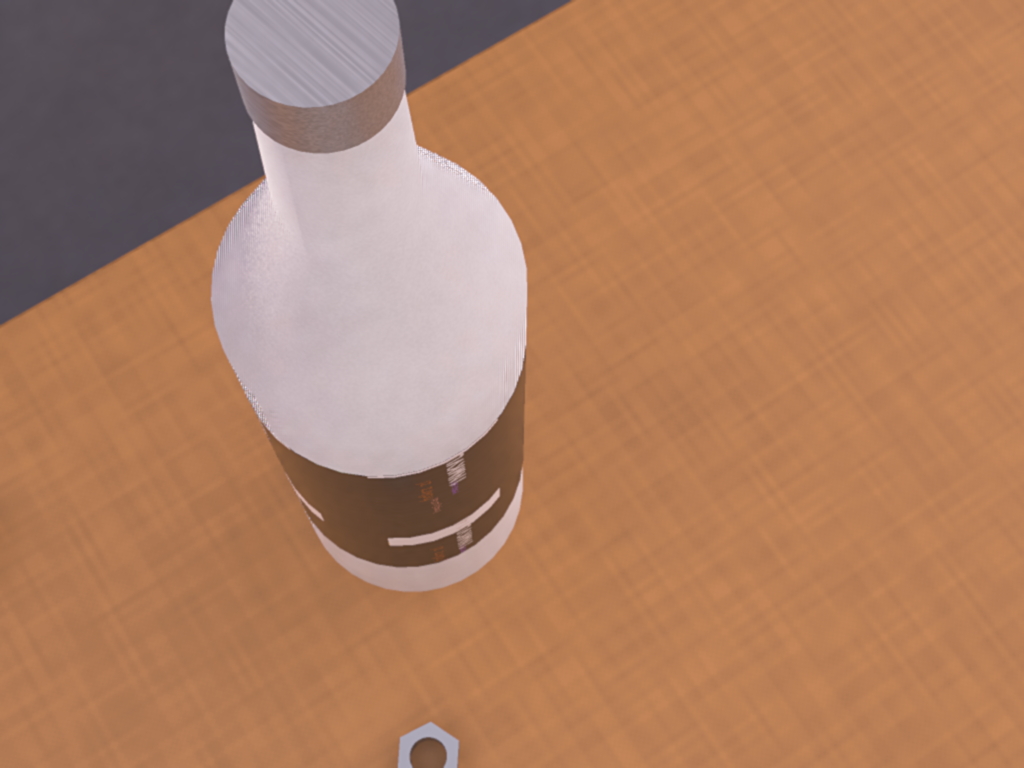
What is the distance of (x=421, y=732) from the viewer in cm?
52.0

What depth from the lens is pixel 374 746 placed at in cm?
52.9

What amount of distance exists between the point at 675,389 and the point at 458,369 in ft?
0.713

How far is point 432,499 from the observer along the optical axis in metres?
0.434

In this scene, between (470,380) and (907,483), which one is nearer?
(470,380)

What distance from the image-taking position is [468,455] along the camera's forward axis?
1.354 feet

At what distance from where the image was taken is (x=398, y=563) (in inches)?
19.75

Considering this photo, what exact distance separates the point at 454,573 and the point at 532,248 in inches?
5.07

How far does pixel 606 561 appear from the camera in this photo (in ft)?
1.800

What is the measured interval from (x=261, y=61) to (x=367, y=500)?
0.180 m

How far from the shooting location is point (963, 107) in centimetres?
60.5

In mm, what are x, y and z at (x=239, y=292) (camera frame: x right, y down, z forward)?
(-62, -21, 359)

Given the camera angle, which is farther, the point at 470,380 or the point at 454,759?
the point at 454,759

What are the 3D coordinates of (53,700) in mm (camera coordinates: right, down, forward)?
(-154, 106, 533)

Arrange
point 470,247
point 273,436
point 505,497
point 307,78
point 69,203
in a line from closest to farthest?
point 307,78 < point 470,247 < point 273,436 < point 505,497 < point 69,203

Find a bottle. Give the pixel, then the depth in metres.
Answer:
(371, 302), 0.337 metres

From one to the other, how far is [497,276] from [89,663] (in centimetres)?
25.2

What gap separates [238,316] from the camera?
1.189ft
